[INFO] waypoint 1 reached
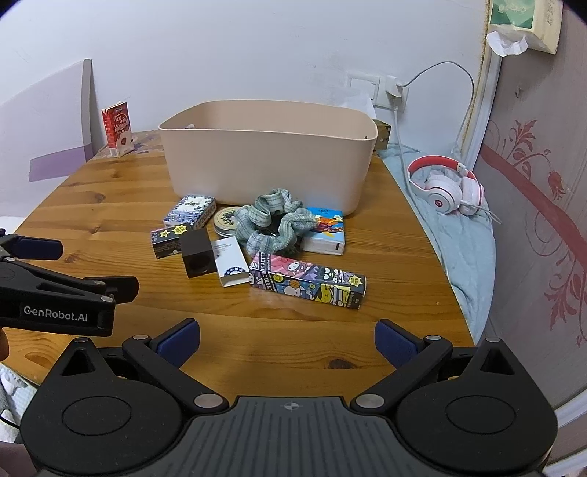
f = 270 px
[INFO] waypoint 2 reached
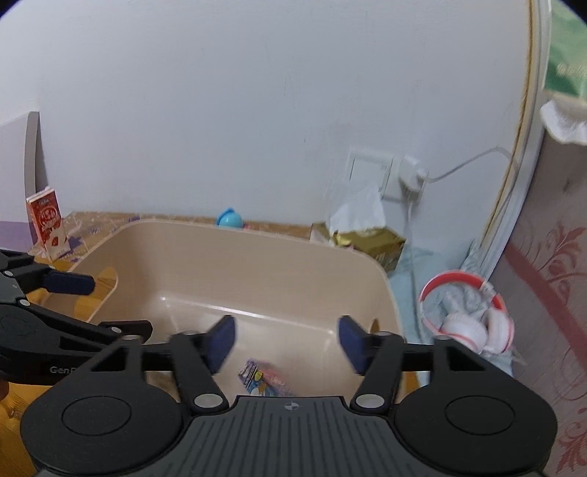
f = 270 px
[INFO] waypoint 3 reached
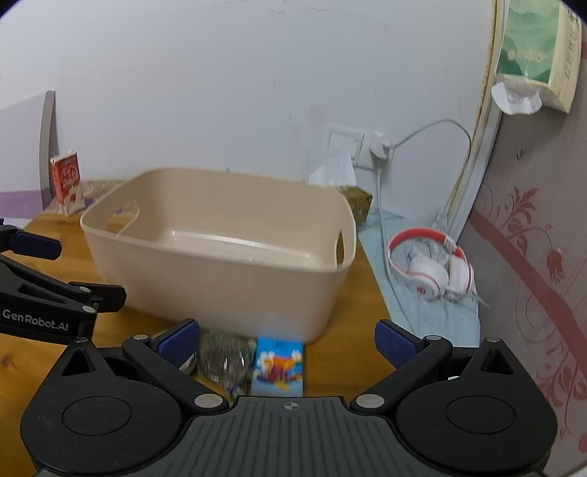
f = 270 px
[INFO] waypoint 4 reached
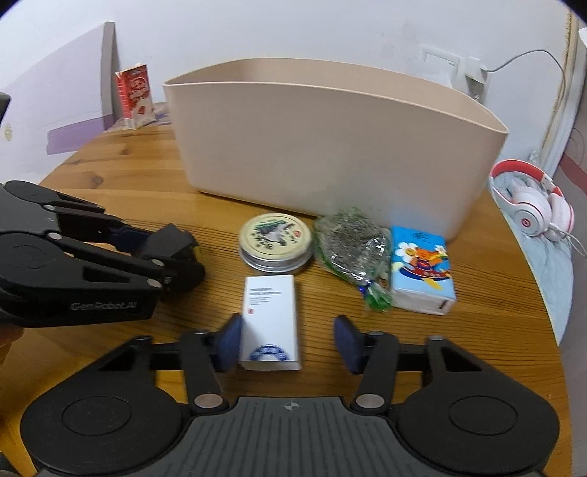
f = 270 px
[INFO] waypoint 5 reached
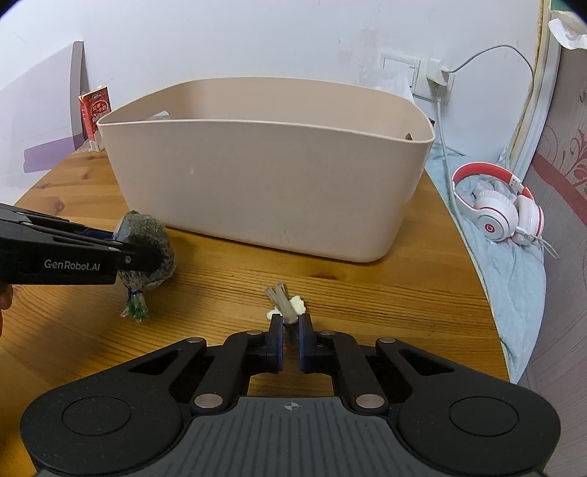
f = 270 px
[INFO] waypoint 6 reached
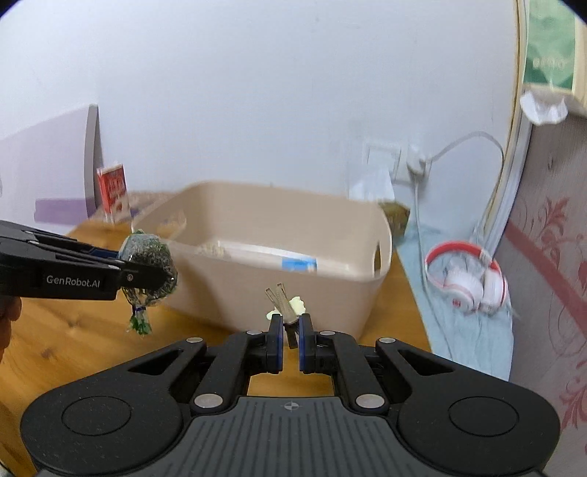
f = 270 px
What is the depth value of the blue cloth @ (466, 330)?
45.4 centimetres
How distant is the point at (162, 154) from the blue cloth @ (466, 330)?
87.1 centimetres
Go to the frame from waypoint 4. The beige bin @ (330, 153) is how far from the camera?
18.2 centimetres
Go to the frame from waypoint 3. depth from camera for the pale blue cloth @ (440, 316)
48.9 centimetres
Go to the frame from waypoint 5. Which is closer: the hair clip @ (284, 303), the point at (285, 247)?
the hair clip @ (284, 303)
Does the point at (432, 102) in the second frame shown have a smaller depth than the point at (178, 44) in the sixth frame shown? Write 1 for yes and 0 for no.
1
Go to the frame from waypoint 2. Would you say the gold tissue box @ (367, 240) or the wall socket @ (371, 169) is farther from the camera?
the wall socket
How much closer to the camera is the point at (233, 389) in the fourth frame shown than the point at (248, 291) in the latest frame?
12.4 centimetres
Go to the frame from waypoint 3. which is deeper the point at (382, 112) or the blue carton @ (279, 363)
the point at (382, 112)
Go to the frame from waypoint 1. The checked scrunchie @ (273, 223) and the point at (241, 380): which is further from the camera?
the checked scrunchie @ (273, 223)
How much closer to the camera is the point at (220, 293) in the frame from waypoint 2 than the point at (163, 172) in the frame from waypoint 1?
13.0 centimetres
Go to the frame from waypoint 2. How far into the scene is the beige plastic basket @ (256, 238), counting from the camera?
30.0 centimetres
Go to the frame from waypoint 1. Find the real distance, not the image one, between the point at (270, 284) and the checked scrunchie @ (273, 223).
7.3 centimetres
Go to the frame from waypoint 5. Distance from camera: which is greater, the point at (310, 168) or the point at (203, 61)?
the point at (203, 61)
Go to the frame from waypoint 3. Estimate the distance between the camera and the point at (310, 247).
42.8 centimetres
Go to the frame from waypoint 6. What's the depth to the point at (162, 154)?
68.3 centimetres
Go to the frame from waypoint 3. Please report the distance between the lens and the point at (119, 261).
23.6 centimetres
